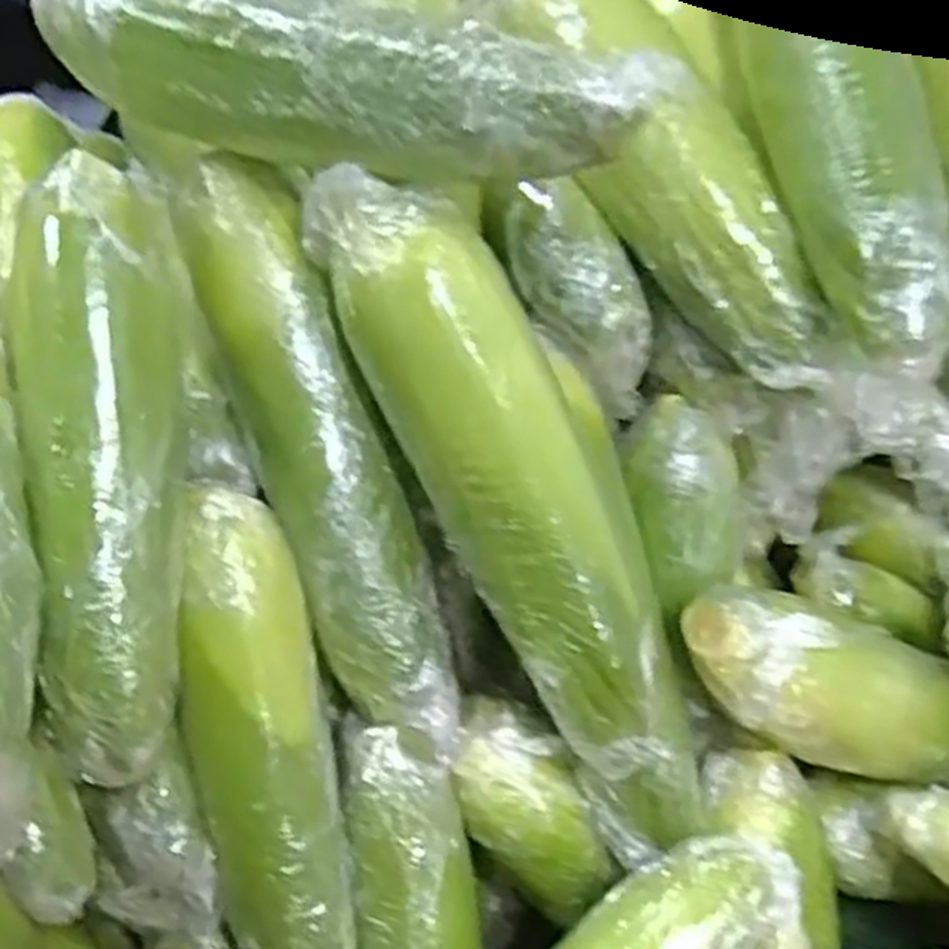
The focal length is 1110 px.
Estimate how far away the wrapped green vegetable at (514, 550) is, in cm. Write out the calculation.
Endpoints: (355, 165), (691, 837)
True span: about 26.5 cm
Apparent span = sqrt((691 - 355)^2 + (837 - 165)^2) = 751 px
Depth = focal length * true span / apparent span = 1110 * 26.5 / 751 = 39.2 cm
